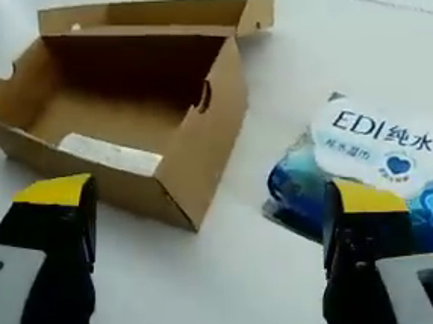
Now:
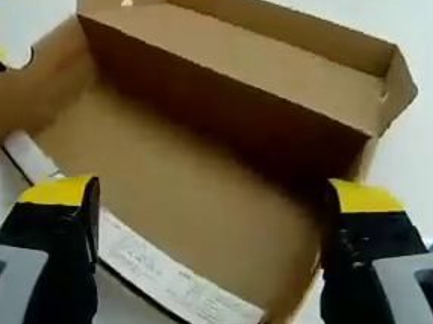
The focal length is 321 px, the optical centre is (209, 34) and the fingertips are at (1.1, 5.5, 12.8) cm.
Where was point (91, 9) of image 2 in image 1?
[50, 32]
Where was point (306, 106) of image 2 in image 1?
[185, 34]
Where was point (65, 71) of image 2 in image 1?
[40, 81]
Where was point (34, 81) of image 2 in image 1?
[18, 89]
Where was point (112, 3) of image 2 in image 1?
[65, 29]
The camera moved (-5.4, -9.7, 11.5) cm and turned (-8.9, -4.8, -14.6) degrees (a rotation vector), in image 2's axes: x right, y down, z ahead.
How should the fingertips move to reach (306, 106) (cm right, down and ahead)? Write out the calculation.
Same point in image 1: (185, 34)
Lens distortion: small
With the camera's turn undone = (185, 34) rotated by (8.9, 4.8, 14.6) degrees = (219, -18)
Shift in y = -18 − 106 = -124 px
Pixels from centre = -18 − 34 = -52 px
Depth = (focal length × move down − pixels from centre × move ahead) / shift = (321 × (-9.7) − (-52) × 11.5) / (-124) = (-3113.7 − (-598)) / (-124) = -2515.7 / (-124) = 20.3 cm
Right of the camera ≈ 6.4 cm
Down from the camera ≈ 4.8 cm
Offset = (right, down, depth) − fingertips = (6.4, 4.8, 20.3) − (1.1, 5.5, 12.8) = (5.3, -0.7, 7.5) cm
Between the fingers? no
